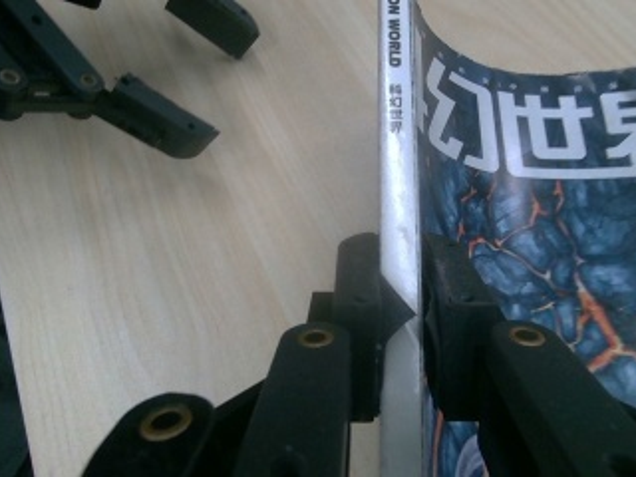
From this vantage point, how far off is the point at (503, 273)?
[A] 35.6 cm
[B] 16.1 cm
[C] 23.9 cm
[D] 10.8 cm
B
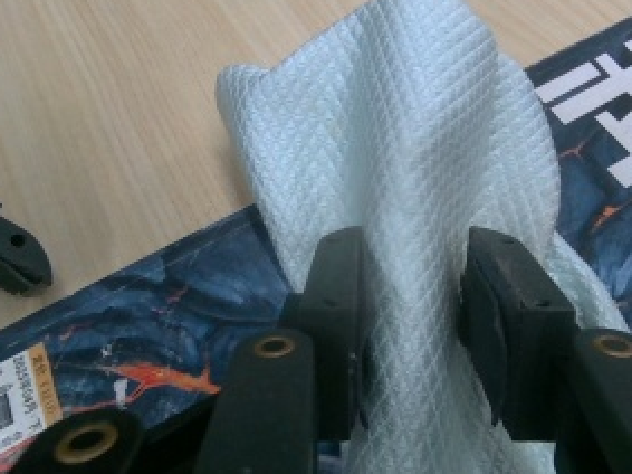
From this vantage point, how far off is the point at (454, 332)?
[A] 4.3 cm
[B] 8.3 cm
B
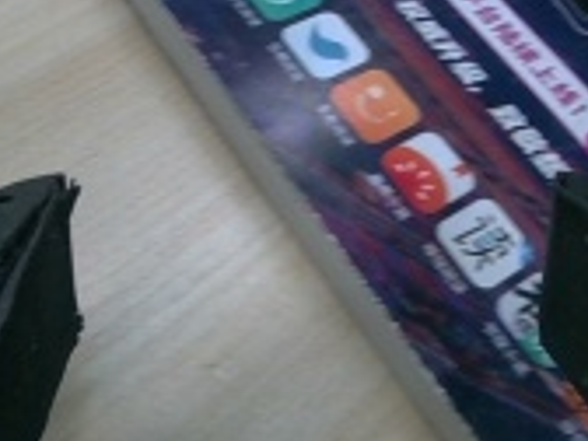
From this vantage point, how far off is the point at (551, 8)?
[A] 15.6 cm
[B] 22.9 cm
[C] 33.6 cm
A
